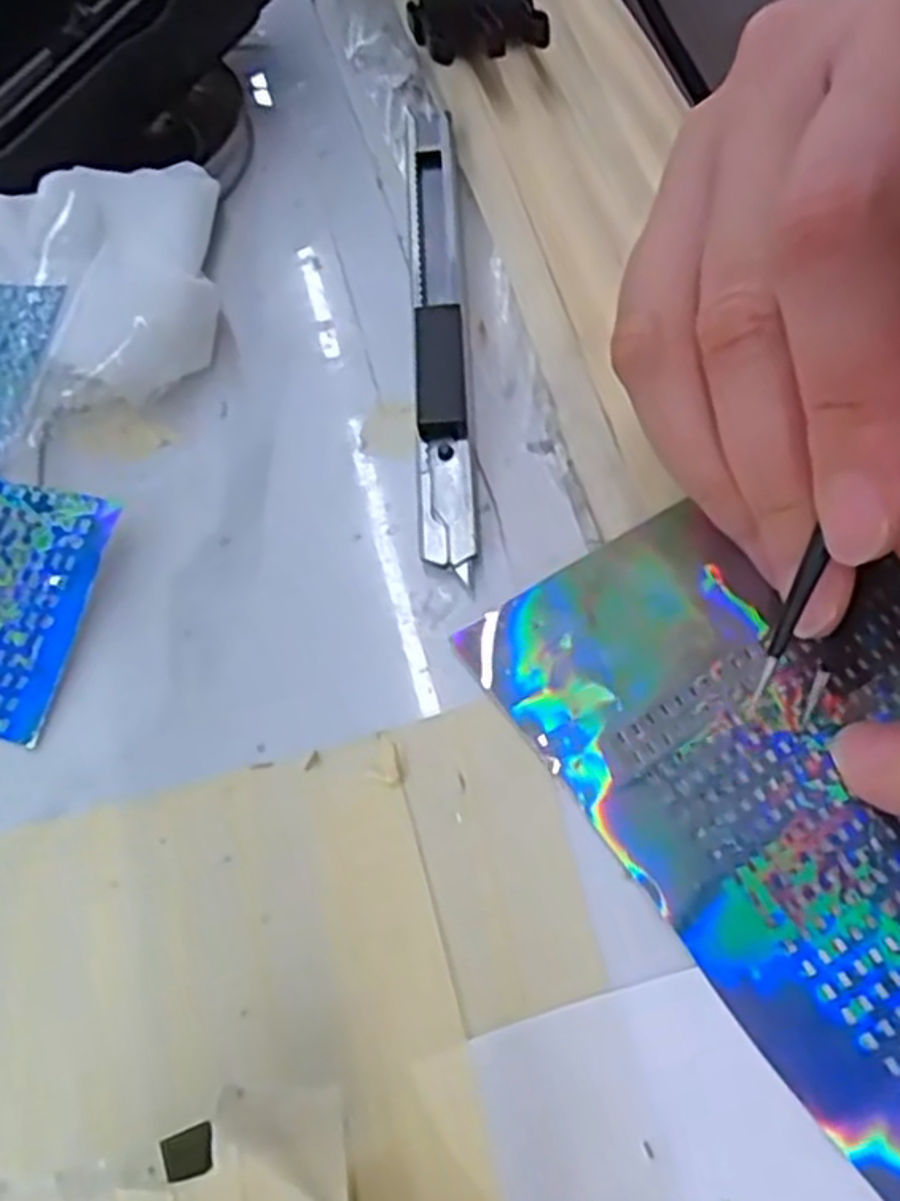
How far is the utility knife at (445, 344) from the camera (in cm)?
20.3
